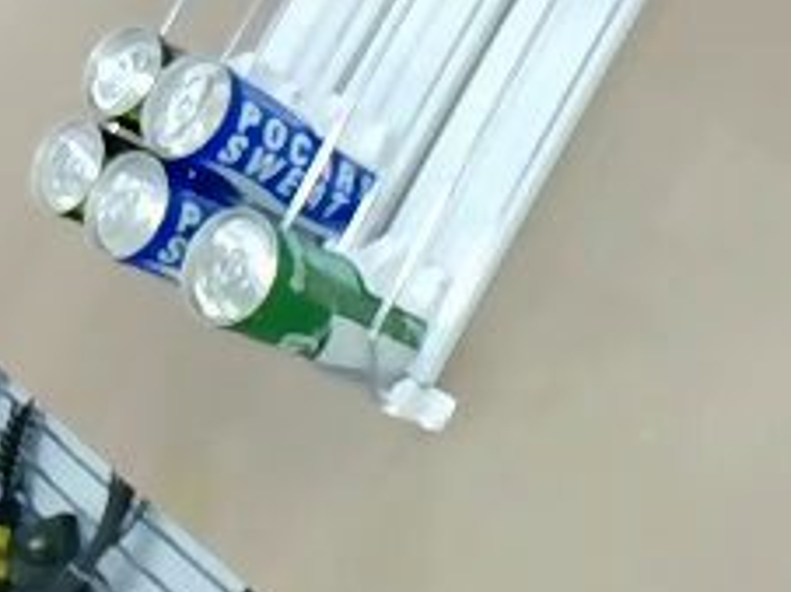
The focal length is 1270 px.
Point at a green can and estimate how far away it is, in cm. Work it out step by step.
Pixel: (267, 281)
Edges: (277, 345), (328, 253)
Size in the image = sqrt((328 - 277)^2 + (345 - 253)^2) = 105 px
Physical size: about 4.6 cm
Distance from the camera = focal length * physical size / size in the image = 1270 * 4.6 / 105 = 55.6 cm
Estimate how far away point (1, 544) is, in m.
0.930
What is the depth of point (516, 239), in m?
0.638
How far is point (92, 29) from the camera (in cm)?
81.6
